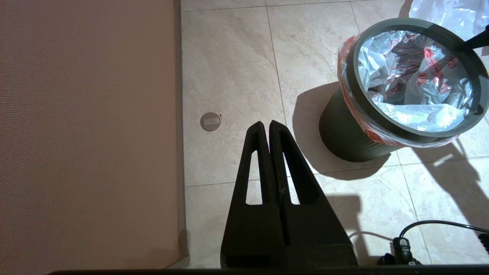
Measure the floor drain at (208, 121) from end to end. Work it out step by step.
Physical size ≈ 5.7 cm
Edges: (200, 121), (220, 121)
Apparent size = 220 - 200 = 20 px
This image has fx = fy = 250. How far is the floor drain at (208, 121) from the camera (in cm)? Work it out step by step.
Depth = focal length * physical size / apparent size = 250 * 5.7 / 20 = 71.2 cm
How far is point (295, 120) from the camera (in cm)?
74.0
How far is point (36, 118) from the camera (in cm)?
22.0
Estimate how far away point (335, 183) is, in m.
0.673
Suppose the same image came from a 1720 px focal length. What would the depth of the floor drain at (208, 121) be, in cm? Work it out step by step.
Depth = focal length * physical size / apparent size = 1720 * 5.7 / 20 = 490.2 cm
